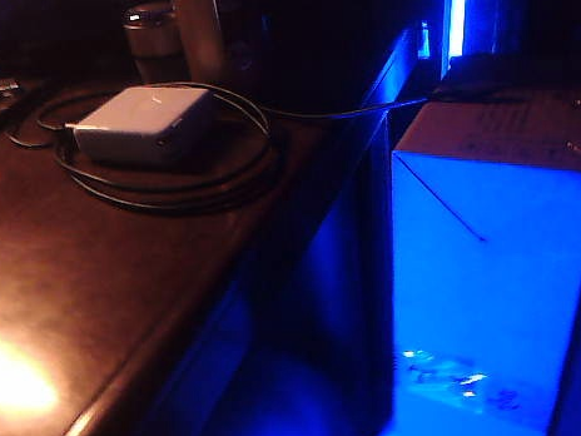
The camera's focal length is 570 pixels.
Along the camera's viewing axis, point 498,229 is 0.328 m out.
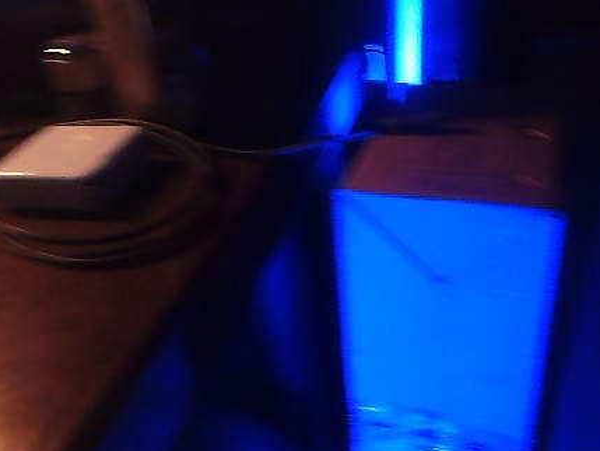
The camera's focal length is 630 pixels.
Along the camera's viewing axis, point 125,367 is 0.294 m out.
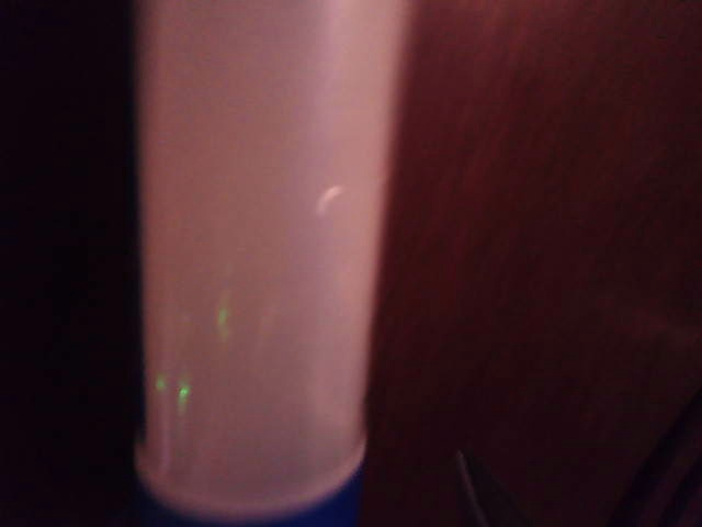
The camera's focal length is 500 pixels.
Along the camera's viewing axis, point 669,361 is 0.156 m out.
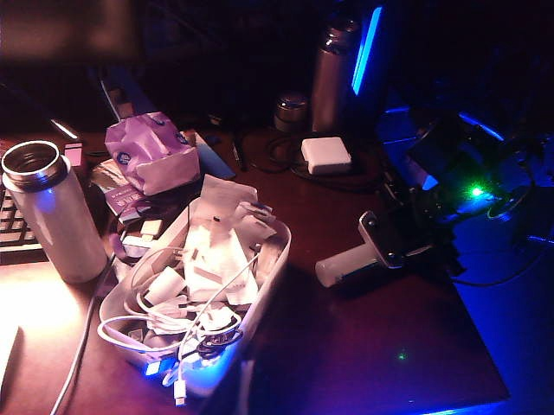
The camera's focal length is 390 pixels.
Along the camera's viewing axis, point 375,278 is 0.585 m out.
